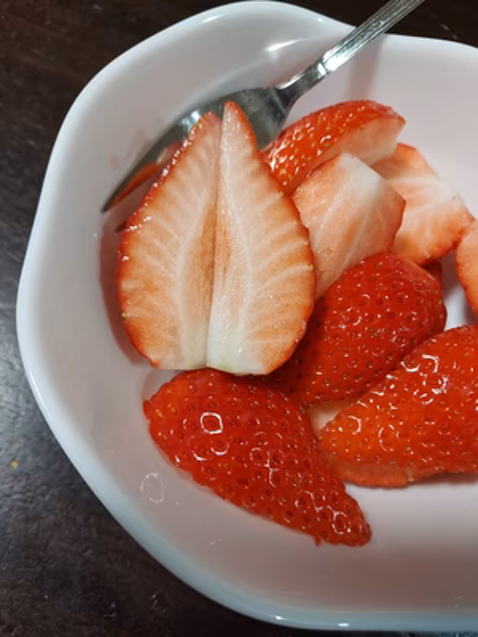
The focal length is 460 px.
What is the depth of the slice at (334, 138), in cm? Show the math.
Opposite edges: (269, 168), (402, 118)
Real span ≈ 4.0 cm
Apparent span = √((402 - 269)² + (168 - 118)²) = 142 px
Distance from the camera = focal length · real span / apparent span = 460 · 4.0 / 142 = 13.0 cm
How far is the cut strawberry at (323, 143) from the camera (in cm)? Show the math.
Opposite edges: (269, 168), (402, 118)
Real span ≈ 4.0 cm
Apparent span = √((402 - 269)² + (168 - 118)²) = 142 px
Distance from the camera = focal length · real span / apparent span = 460 · 4.0 / 142 = 13.0 cm
